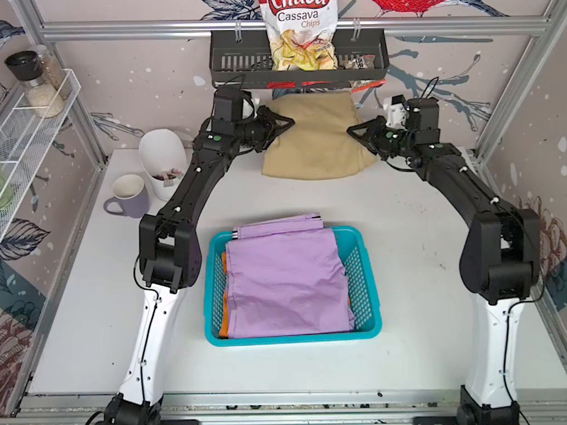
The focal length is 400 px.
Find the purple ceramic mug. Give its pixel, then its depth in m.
(129, 191), 1.068 m
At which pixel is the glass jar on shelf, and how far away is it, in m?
(47, 99), 0.842 m
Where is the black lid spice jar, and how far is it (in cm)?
(28, 67), 79.8 cm
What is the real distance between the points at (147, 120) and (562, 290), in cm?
116.6
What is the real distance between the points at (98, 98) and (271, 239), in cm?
65.3
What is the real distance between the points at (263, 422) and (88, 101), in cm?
93.5
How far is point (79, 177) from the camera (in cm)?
118.2
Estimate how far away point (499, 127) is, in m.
1.18
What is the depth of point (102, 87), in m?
1.10
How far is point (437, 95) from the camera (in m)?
1.16
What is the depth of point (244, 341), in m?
0.78
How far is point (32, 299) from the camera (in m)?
0.94
